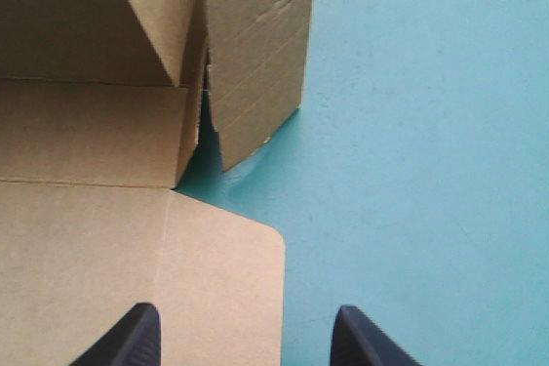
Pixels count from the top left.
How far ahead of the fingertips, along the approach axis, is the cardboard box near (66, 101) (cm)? 33.4 centimeters.
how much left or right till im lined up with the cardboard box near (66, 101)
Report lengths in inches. 6.2 inches left.
